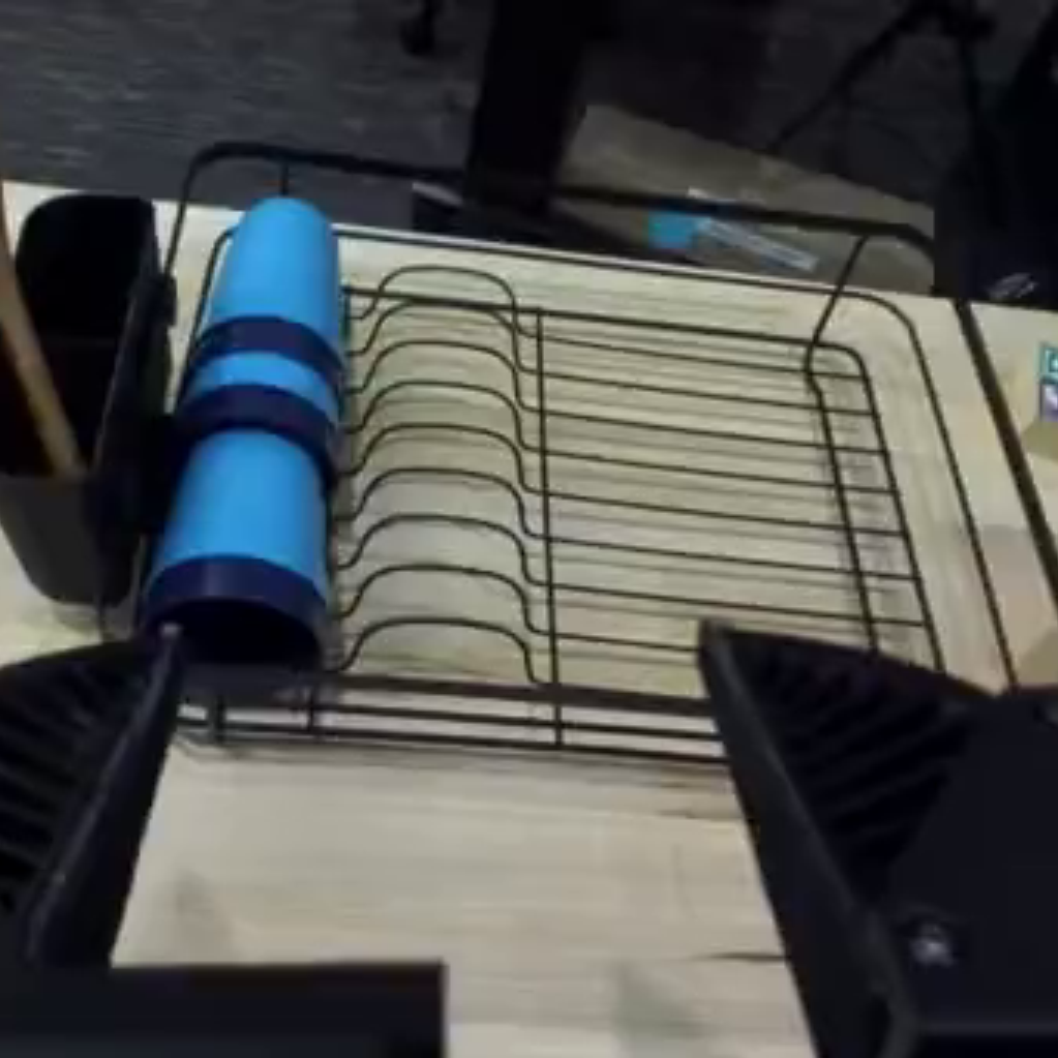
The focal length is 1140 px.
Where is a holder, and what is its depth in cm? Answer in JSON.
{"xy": [97, 293], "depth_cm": 53.4}
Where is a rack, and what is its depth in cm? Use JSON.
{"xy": [637, 470], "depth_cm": 61.7}
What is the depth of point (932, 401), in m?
0.64
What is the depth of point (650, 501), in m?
0.61
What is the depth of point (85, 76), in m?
2.19
